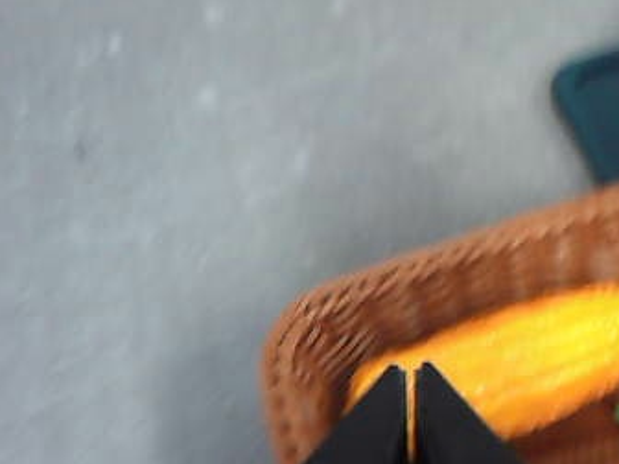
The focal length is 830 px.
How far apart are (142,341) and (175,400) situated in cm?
3.8

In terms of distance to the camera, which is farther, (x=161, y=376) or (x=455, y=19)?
(x=455, y=19)

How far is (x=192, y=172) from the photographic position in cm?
48.8

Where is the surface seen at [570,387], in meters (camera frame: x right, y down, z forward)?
(0.102, 0.061, 0.322)

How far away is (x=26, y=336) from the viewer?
447 mm

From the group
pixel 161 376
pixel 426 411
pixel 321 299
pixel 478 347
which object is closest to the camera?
pixel 426 411

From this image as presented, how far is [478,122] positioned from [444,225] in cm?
7.3

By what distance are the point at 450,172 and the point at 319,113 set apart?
9.1 centimetres

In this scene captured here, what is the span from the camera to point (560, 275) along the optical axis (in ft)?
1.17

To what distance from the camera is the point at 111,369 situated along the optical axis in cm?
42.6

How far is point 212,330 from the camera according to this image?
42.6 centimetres

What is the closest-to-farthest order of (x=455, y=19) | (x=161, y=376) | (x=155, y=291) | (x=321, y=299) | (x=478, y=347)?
(x=478, y=347) < (x=321, y=299) < (x=161, y=376) < (x=155, y=291) < (x=455, y=19)

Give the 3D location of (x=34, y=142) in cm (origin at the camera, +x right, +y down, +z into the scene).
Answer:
(-16.2, -5.4, 52.4)

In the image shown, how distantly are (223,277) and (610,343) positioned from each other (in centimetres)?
20.3

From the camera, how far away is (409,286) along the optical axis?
0.35 metres

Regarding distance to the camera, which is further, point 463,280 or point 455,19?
point 455,19

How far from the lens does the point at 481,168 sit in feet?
1.47

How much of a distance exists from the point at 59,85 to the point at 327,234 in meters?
0.22

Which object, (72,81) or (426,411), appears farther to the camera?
(72,81)

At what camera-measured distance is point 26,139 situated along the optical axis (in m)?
0.53

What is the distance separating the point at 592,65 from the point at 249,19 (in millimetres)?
225

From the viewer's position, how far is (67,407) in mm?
419

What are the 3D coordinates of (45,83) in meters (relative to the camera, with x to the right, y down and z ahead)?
(-0.165, -0.094, 0.553)
